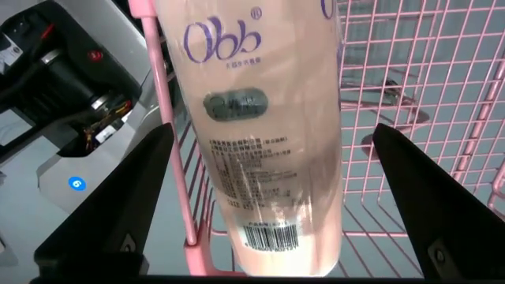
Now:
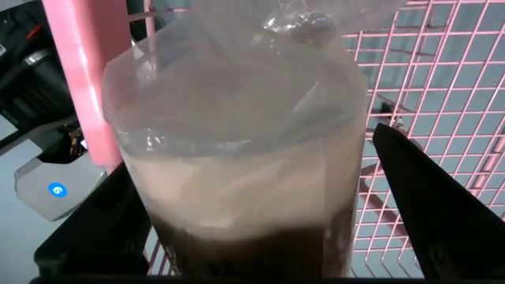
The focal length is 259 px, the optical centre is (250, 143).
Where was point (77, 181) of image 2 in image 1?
[95, 173]
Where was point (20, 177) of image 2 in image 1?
[43, 172]
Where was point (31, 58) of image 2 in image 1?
[46, 57]
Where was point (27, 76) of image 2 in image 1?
[43, 74]
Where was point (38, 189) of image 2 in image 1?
[59, 184]
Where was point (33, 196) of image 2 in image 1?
[55, 191]
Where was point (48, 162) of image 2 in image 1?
[67, 157]
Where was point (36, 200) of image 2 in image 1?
[58, 195]
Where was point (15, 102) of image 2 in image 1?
[35, 99]
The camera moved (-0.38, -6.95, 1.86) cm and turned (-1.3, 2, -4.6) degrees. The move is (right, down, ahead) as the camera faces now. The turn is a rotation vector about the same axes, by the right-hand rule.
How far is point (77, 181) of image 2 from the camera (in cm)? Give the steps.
Same point in image 1: (95, 173)
Lens distortion: small
With the camera's turn undone = (95, 173) rotated by (1.3, -2, 4.6) degrees = (81, 155)
Parallax in y = 155 − 181 = -26 px
Pixels from centre = 155 − 143 = 12 px
Depth = (focal length × move down − pixels from centre × move ahead) ÷ parallax = (259 × (-6.95) − 12 × 1.86) ÷ (-26) = (-1800.05 − 22.32) ÷ (-26) = -1822.37 ÷ (-26) = 70.1 cm
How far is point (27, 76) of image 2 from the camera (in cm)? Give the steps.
Same point in image 1: (43, 74)
Lens distortion: small
With the camera's turn undone = (43, 74) rotated by (1.3, -2, 4.6) degrees = (33, 48)
Parallax in y = 48 − 76 = -28 px
Pixels from centre = 48 − 143 = -95 px
Depth = (focal length × move down − pixels from centre × move ahead) ÷ parallax = (259 × (-6.95) − (-95) × 1.86) ÷ (-28) = (-1800.05 − (-176.7)) ÷ (-28) = -1623.35 ÷ (-28) = 58.0 cm
